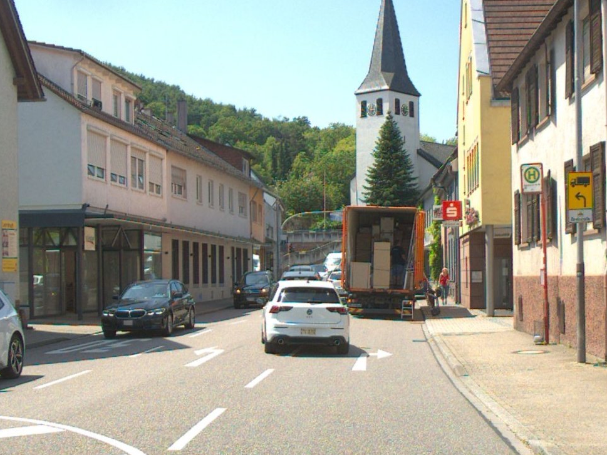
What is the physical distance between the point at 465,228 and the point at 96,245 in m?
15.5

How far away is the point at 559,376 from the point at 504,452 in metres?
6.85

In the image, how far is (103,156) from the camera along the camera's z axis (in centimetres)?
3716

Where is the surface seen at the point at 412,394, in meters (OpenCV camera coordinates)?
(1.50, 2.19, 13.79)

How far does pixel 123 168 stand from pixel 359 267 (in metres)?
9.90

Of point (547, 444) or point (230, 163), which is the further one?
point (230, 163)

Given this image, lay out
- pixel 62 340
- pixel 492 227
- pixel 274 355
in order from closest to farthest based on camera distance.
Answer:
pixel 274 355, pixel 62 340, pixel 492 227

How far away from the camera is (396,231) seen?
42.0 metres

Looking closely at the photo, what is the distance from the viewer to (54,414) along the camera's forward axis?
11.4 meters

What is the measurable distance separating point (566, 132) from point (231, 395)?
10561 millimetres

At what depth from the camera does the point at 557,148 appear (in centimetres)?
2176

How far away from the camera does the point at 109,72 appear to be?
39.8 meters

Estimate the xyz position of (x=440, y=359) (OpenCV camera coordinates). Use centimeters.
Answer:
(269, 246, 1967)

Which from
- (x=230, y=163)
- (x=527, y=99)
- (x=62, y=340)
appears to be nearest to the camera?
(x=527, y=99)

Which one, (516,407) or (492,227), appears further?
(492,227)

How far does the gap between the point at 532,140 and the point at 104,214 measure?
17.6 metres

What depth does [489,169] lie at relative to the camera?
116 ft

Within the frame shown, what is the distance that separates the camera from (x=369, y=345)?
2315 cm

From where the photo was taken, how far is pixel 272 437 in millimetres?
9772

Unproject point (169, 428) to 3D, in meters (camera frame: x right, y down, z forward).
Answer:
(-1.36, 1.95, 10.27)

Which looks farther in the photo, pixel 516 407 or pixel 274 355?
pixel 274 355

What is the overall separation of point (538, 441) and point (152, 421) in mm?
4122

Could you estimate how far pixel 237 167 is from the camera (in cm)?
6577
